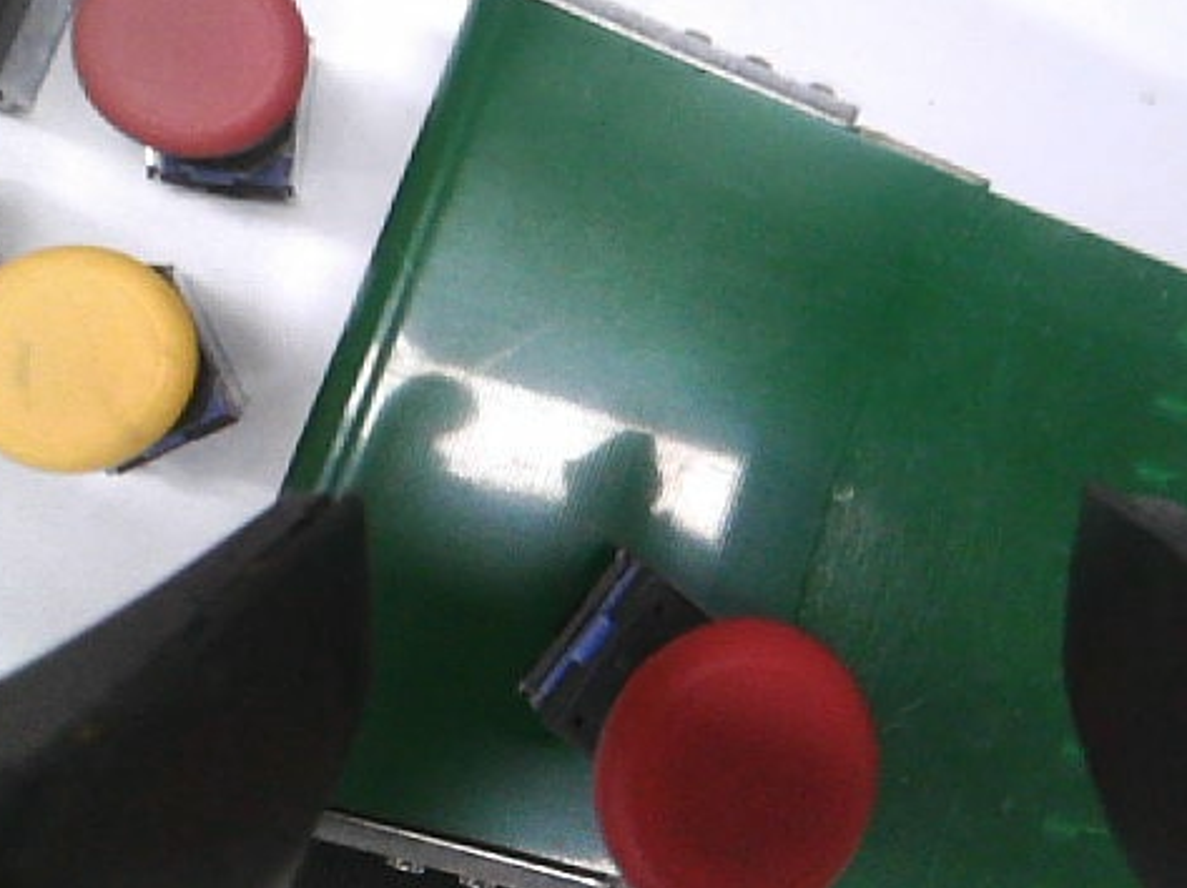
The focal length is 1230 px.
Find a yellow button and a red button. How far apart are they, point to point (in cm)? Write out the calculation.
Yellow button: pixel (76, 357), depth ≈ 21.0 cm
Red button: pixel (186, 31), depth ≈ 21.7 cm
Offset across the image ≈ 5.9 cm
Depth offset = 21.7 − 21.0 = 0.7 cm
Straight-line distance = √(offset across the image² + depth offset²) = √(5.9² + 0.7²) = 5.9 cm
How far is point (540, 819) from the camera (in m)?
0.23
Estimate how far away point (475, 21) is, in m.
0.24
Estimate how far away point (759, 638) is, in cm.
17.7
